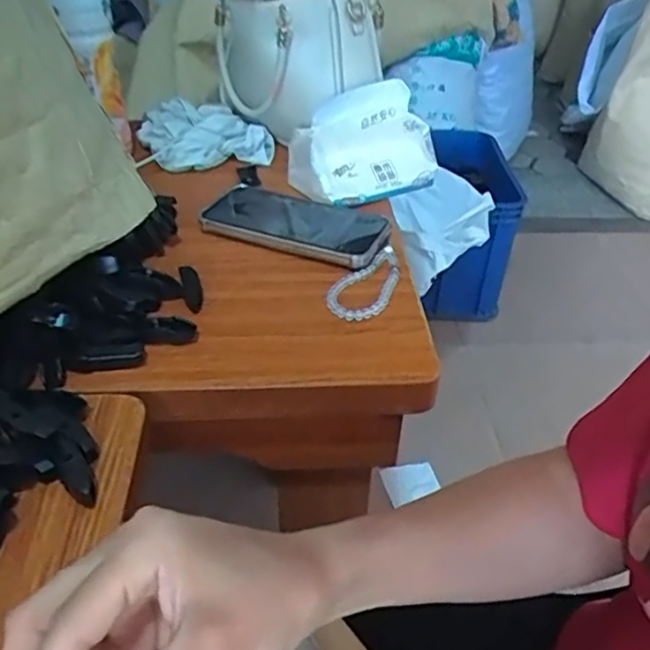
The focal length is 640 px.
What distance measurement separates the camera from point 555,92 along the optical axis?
8.241 feet

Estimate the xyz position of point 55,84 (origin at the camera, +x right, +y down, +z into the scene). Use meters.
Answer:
(-0.190, -0.169, 0.452)

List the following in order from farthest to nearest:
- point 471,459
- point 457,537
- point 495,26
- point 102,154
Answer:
point 495,26 > point 471,459 > point 102,154 > point 457,537

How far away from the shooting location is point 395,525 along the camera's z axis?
0.967ft

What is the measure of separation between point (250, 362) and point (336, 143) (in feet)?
0.89

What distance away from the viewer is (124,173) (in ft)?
1.72

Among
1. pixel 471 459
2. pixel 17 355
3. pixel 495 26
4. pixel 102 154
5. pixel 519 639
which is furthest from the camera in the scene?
pixel 495 26

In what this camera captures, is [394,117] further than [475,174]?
No

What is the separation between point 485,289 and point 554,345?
0.29 metres

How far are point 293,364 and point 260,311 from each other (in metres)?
0.07

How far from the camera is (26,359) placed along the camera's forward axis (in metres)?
0.43

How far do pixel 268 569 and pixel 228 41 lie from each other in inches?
24.05

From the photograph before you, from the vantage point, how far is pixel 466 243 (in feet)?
3.06

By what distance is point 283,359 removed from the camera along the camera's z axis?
1.514 feet

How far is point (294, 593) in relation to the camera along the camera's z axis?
24.1 cm

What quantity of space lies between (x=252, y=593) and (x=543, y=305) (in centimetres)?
145.9

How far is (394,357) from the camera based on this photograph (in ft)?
1.52

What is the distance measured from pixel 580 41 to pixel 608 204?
3.051 feet

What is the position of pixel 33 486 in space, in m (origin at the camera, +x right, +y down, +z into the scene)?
(-0.166, 0.092, 0.366)

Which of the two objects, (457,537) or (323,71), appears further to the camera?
(323,71)

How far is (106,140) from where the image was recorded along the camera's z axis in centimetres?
51.2

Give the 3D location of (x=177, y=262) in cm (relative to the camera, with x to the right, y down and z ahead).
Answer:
(-12.6, -5.3, 54.9)

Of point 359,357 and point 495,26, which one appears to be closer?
point 359,357
